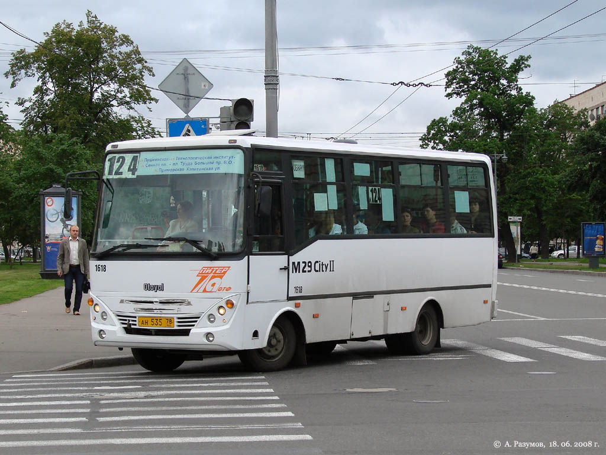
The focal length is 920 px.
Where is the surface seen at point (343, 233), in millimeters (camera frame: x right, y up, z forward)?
(558, -77, 12648)

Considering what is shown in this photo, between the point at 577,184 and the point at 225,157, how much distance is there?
171ft

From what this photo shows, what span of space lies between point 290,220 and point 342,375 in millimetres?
2076

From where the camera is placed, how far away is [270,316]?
11.3 meters

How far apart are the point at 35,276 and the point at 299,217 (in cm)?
3076

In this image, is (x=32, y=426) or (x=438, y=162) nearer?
(x=32, y=426)

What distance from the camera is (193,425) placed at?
7770 mm

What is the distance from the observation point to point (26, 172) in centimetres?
4878

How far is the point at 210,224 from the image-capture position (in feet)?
35.9

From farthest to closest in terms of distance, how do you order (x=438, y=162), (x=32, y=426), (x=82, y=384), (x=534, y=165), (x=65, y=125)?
1. (x=534, y=165)
2. (x=65, y=125)
3. (x=438, y=162)
4. (x=82, y=384)
5. (x=32, y=426)

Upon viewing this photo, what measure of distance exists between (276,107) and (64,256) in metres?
6.47

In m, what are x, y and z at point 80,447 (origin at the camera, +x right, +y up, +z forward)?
(-1.68, -1.65, 6.91)

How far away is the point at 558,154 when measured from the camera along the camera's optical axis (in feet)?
252

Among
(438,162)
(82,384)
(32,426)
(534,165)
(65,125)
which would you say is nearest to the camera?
(32,426)

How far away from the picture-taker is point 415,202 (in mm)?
13961

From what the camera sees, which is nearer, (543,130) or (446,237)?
(446,237)

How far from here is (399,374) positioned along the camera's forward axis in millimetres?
11703

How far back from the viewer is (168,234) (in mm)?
11070

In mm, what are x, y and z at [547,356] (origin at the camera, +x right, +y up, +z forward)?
(3582, -1893, 13438)

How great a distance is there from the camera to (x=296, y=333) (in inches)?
473

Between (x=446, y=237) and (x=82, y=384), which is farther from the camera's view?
(x=446, y=237)

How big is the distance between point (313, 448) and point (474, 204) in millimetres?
9075

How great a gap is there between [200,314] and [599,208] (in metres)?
51.7
